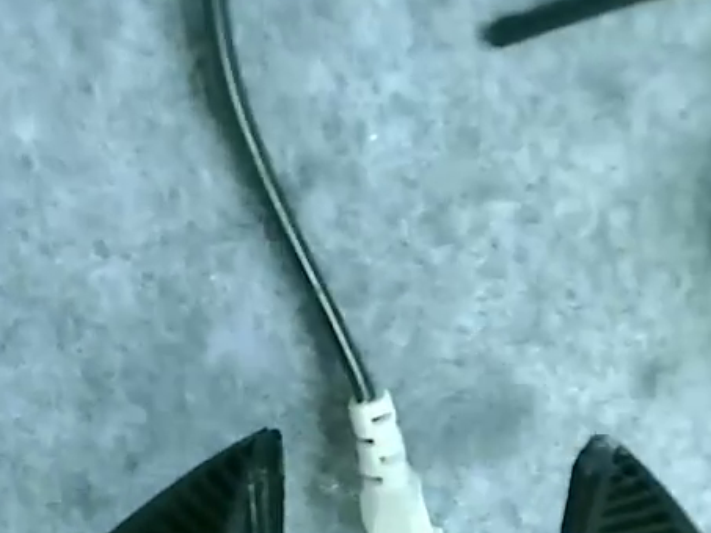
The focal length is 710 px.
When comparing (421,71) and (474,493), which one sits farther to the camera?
(474,493)

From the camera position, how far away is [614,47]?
0.111 m

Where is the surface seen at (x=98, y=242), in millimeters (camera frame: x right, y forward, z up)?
(-42, 116, 4)

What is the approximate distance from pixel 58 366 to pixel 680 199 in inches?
4.35

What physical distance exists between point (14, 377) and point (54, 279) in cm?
2.1

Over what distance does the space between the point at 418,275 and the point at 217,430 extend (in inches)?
1.90

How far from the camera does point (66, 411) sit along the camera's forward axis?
0.128m

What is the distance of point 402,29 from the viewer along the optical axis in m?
0.108

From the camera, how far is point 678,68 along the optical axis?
113 millimetres

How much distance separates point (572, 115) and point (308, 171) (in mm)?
42

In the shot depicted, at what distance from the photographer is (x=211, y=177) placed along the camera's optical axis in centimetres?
11.3

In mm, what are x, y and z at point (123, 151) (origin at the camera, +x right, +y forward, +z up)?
(-36, 111, 18)

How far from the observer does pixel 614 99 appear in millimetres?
113

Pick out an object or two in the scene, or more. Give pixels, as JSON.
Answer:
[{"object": "black cord", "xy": [272, 184]}]

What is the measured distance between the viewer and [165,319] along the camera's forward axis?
122 mm

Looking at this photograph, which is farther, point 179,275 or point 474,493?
point 474,493

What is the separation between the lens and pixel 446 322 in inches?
4.95
